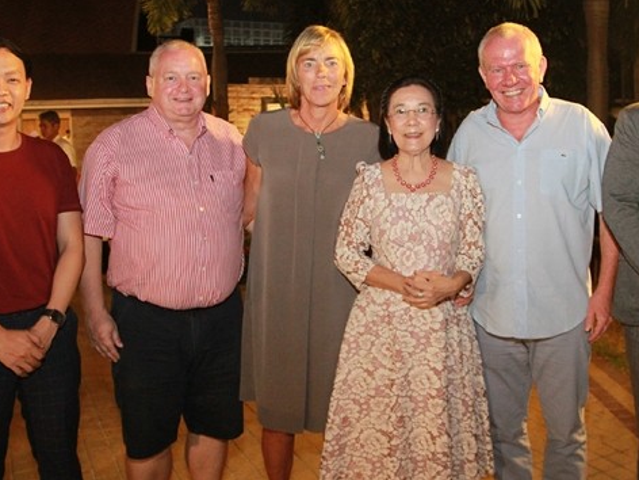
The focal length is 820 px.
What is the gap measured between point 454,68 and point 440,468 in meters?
9.60

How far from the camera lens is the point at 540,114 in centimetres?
371

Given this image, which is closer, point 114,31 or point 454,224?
point 454,224

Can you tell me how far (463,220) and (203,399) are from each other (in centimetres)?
150

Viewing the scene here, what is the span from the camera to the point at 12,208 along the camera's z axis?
3374 mm

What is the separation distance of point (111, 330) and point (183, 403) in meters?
0.52

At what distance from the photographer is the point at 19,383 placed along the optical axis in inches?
139

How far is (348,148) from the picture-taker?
12.7ft

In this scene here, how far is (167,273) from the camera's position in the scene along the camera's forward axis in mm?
3660

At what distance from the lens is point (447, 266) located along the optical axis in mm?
3585

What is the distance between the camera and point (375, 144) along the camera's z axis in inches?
153

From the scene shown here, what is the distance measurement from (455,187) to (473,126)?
44 cm

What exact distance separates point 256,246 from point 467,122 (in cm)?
118

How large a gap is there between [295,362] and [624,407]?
3.04m

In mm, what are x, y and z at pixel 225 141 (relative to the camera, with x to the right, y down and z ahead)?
(-451, -472, 3949)

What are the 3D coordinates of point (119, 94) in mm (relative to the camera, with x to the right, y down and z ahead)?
(-5868, -4285, 24314)

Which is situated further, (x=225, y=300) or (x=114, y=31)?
(x=114, y=31)

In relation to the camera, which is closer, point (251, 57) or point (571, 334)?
point (571, 334)

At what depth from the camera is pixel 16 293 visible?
135 inches

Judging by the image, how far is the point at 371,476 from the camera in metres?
3.62

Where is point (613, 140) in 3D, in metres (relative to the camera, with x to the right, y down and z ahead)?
(1.29, -0.44, 3.54)
